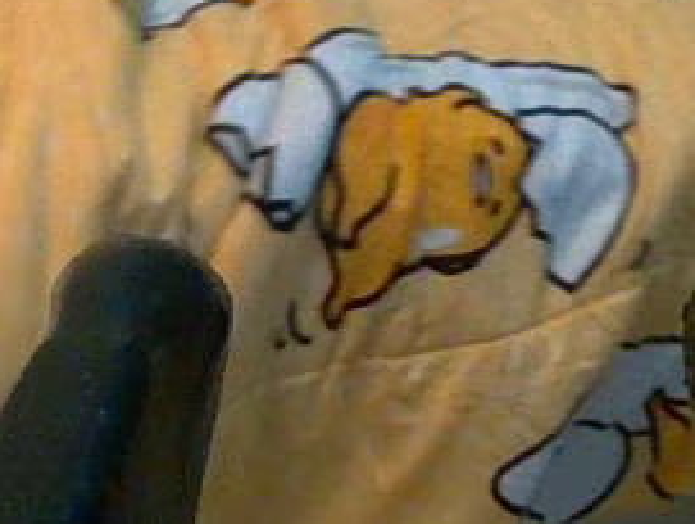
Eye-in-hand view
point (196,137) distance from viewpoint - 22.2 inches
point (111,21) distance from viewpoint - 22.8 inches
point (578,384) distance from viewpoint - 24.4 inches
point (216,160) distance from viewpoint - 22.1 inches
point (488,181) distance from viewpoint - 23.9 inches
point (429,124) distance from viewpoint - 23.6 inches
